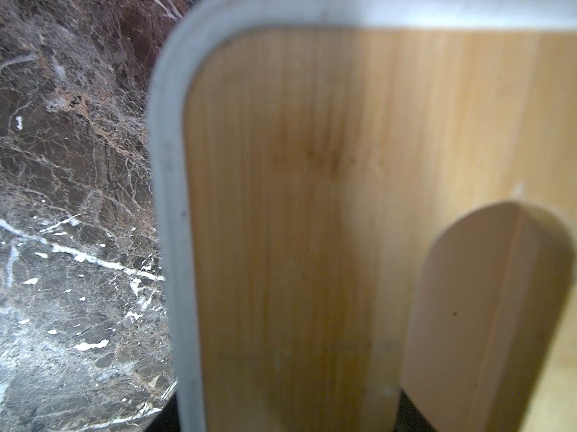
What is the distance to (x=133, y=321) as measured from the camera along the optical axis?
29.4 centimetres

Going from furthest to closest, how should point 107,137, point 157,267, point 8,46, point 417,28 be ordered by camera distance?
point 157,267
point 107,137
point 8,46
point 417,28

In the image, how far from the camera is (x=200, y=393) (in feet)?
0.207

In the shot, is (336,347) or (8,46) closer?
(336,347)

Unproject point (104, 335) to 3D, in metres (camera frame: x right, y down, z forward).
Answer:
(-0.206, 0.125, 0.272)

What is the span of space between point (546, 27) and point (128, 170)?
0.980ft

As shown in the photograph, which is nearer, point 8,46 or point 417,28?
point 417,28

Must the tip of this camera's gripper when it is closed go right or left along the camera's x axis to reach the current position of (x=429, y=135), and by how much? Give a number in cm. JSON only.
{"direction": "right", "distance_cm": 3.1}

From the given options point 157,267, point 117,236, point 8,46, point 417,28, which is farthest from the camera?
point 157,267

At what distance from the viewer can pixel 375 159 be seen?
54mm

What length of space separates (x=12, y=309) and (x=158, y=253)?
12.3 cm

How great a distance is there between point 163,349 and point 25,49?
1.085 ft

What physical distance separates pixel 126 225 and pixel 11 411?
7.20 inches

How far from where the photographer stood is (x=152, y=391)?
0.338m

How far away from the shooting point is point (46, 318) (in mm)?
228

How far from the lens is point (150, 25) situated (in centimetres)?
23.4

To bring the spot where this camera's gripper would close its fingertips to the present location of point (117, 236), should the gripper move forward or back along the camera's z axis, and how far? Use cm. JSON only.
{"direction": "forward", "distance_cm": 16.1}

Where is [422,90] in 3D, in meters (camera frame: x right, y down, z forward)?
(0.028, -0.025, 0.051)

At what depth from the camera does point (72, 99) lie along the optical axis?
0.205 metres

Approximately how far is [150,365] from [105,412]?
0.059 metres

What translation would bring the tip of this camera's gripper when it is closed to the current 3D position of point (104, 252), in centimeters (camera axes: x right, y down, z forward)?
(-19.1, -1.2, 15.5)

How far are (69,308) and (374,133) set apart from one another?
0.318m

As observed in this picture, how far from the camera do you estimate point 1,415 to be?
221 millimetres

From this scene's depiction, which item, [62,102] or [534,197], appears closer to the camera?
[534,197]

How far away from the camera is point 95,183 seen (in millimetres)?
232

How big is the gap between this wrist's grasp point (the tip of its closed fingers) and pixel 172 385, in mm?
367

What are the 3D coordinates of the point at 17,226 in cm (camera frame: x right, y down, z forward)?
(-22.4, 0.9, 19.8)
